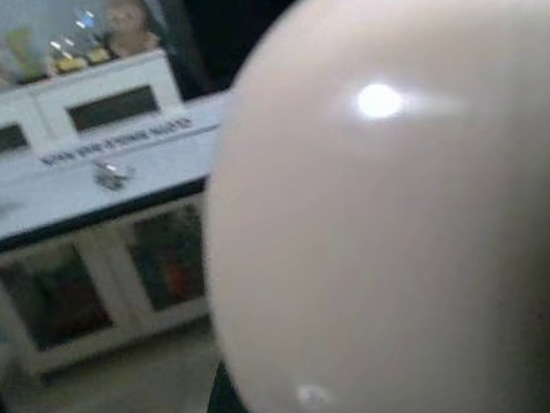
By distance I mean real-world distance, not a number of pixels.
Q: Can you measure the spot at pixel [547, 62] to the spot at pixel [370, 54]?
A: 20 millimetres
Q: Of the spot at pixel [435, 115] and the spot at pixel [93, 174], which sits deeper in the scene?
A: The spot at pixel [93, 174]
Q: Distance of the spot at pixel [93, 174] relative to the spot at pixel [161, 75]?
A: 460 millimetres
Q: Find which of the spot at pixel [547, 62] and the spot at pixel [161, 75] lies farther from the camera.
A: The spot at pixel [161, 75]
Q: Where along the depth axis is the spot at pixel [370, 54], counting from the camera?
A: 64 millimetres
Q: I need to know if the spot at pixel [407, 326] is closer than 90 millimetres to the camera.
A: Yes
